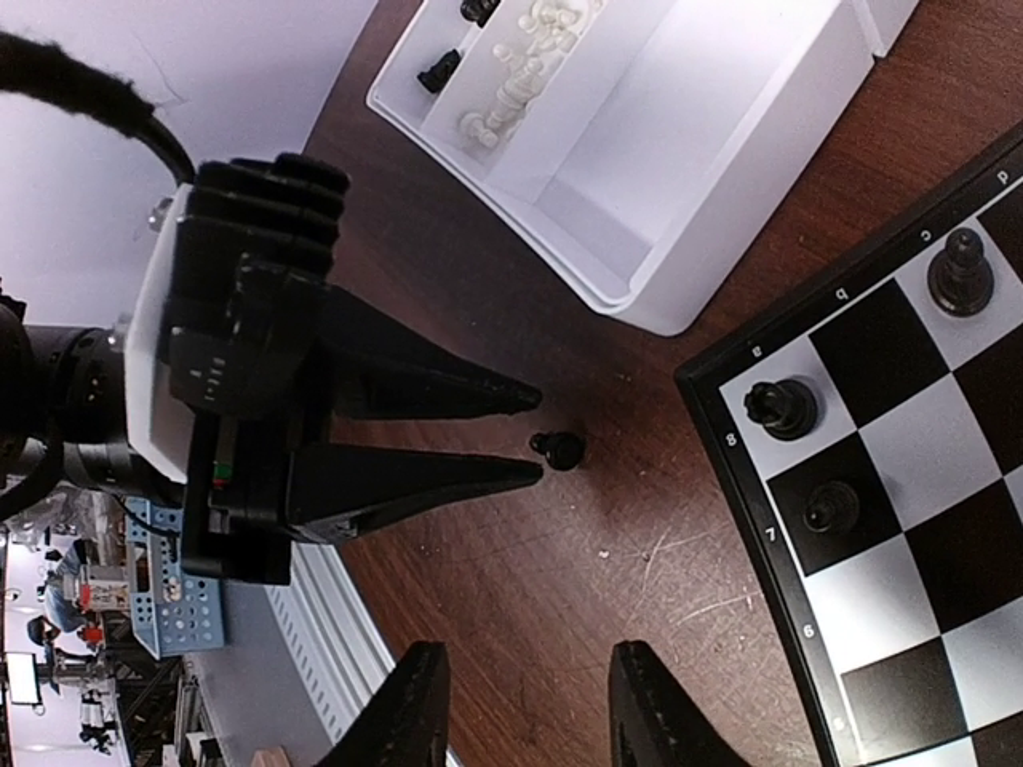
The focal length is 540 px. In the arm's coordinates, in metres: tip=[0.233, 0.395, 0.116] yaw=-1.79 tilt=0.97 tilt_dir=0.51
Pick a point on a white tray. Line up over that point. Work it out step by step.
White tray: pixel (659, 151)
Going straight down, the gripper lands at: (739, 592)
Offset right in the image ≈ -0.010 m
Offset up in the image ≈ 0.170 m
Image right, in the arm's axes = (cos(yaw), sin(yaw)) = (cos(-1.79), sin(-1.79)) = (-0.217, -0.976)
Image up, in the arm's axes = (-sin(yaw), cos(yaw)) = (0.976, -0.217)
Move = offset right × image right + offset up × image up = -0.010 × (-0.217, -0.976) + 0.170 × (0.976, -0.217) = (0.168, -0.027) m
Goal = tip + move = (0.233, 0.395) + (0.168, -0.027) = (0.401, 0.368) m
Distance to move = √(0.168² + (-0.027)²) = 0.170 m
Already lined up (within 0.02 m)? 0.170 ≥ 0.02, so no
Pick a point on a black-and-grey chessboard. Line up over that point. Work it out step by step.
Black-and-grey chessboard: pixel (897, 608)
Going straight down, the gripper lands at: (739, 592)
Offset right in the image ≈ 0.055 m
Offset up in the image ≈ -0.003 m
Image right, in the arm's axes = (cos(yaw), sin(yaw)) = (cos(-1.79), sin(-1.79)) = (-0.217, -0.976)
Image up, in the arm's axes = (-sin(yaw), cos(yaw)) = (0.976, -0.217)
Move = offset right × image right + offset up × image up = 0.055 × (-0.217, -0.976) + (-0.003) × (0.976, -0.217) = (-0.015, -0.053) m
Goal = tip + move = (0.233, 0.395) + (-0.015, -0.053) = (0.218, 0.342) m
Distance to move = √((-0.015)² + (-0.053)²) = 0.055 m
Already lined up (within 0.02 m)? 0.055 ≥ 0.02, so no
